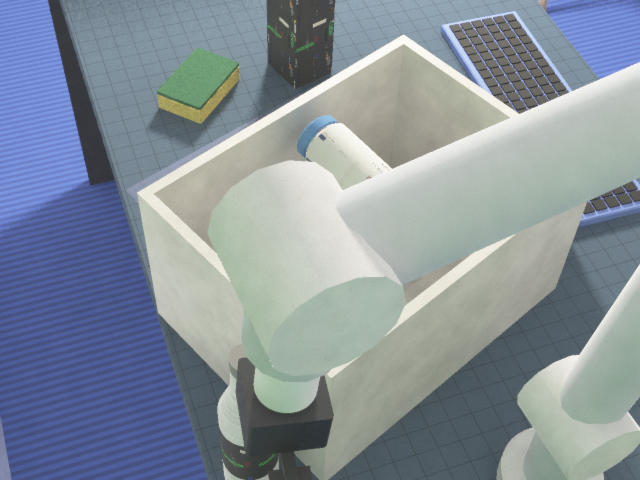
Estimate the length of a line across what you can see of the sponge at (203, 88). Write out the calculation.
Physical size ~ 8.1 cm
Edges: (178, 67), (219, 102)
Size in pixels = sqrt((219 - 178)**2 + (102 - 67)**2) = 54 px
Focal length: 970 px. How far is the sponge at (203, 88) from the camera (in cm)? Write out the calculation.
Depth = focal length * physical size / size in pixels = 970 * 8.1 / 54 = 145.5 cm
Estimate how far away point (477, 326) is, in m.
1.09
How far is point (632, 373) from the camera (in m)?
0.84
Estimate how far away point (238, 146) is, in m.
1.07
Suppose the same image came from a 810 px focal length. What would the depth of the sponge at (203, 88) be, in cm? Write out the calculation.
Depth = focal length * physical size / size in pixels = 810 * 8.1 / 54 = 121.5 cm
